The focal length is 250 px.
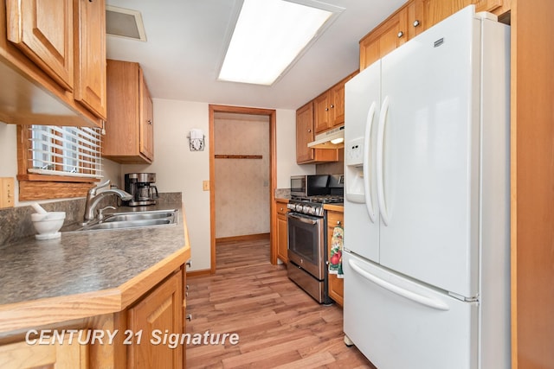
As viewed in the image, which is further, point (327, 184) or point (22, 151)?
point (327, 184)

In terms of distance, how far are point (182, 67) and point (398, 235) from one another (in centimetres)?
205

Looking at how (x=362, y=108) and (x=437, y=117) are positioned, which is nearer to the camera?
(x=437, y=117)

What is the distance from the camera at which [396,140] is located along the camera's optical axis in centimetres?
118

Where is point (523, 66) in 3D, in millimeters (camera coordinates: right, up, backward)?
(966, 462, -977)

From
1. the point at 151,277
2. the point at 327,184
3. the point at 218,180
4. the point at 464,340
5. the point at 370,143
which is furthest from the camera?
the point at 218,180

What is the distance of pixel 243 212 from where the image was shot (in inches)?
192

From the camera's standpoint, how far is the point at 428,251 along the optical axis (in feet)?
3.43

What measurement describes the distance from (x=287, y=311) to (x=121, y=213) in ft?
5.08

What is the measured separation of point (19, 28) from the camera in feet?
1.73

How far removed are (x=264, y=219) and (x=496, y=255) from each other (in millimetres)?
4212

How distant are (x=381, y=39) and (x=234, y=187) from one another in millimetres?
3719

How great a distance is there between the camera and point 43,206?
3.90 ft

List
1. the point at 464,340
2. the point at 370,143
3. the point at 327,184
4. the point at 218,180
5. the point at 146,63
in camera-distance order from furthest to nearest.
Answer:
1. the point at 218,180
2. the point at 327,184
3. the point at 146,63
4. the point at 370,143
5. the point at 464,340

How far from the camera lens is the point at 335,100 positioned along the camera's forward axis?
2566 millimetres

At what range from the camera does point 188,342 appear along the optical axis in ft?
5.67

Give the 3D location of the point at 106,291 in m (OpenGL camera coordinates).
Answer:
(-0.35, -0.22, -0.51)

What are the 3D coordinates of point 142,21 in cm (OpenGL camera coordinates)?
(-79, 96, -146)

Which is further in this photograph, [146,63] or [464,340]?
[146,63]

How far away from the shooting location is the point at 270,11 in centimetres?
141

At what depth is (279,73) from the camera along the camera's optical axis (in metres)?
2.27

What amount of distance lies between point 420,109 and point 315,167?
8.44 ft

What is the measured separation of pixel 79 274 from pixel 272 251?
2905 mm
